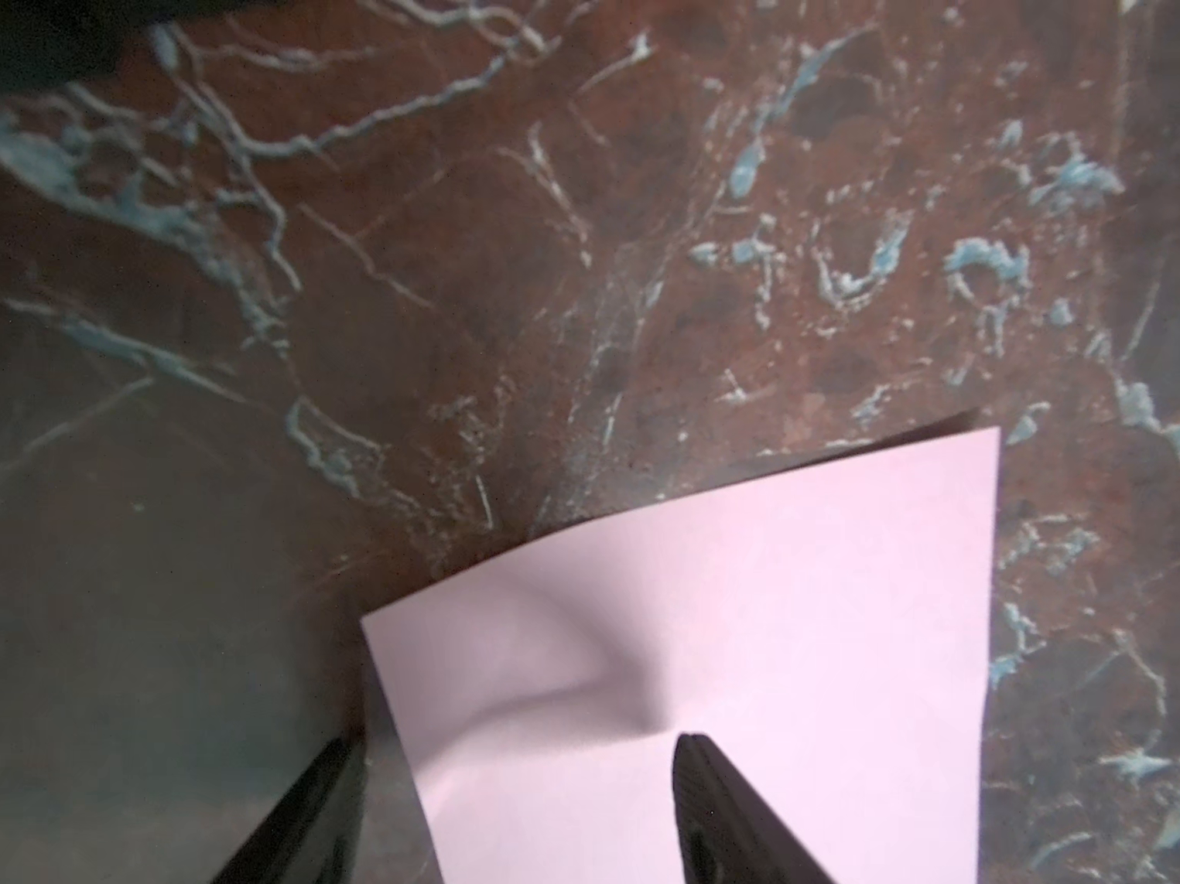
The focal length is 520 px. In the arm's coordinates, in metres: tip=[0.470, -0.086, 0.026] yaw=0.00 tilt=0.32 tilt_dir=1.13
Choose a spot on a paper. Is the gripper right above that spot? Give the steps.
Paper: pixel (768, 613)
Where the gripper would land: (514, 734)
Error right in the image ≈ 0.050 m
Error up in the image ≈ 0.020 m
Image right, in the arm's axes = (cos(yaw), sin(yaw)) = (cos(0.00), sin(0.00)) = (1.000, 0.000)
Image up, in the arm's axes = (-sin(yaw), cos(yaw)) = (0.000, 1.000)
Move = error right × image right + error up × image up = 0.050 × (1.000, 0.000) + 0.020 × (0.000, 1.000) = (0.050, 0.020) m
New position = tip + move = (0.470, -0.086) + (0.050, 0.020) = (0.520, -0.066) m
Distance to move = √(0.050² + 0.020²) = 0.054 m
Lined up (within 0.02 m)? 0.054 ≥ 0.02, so no
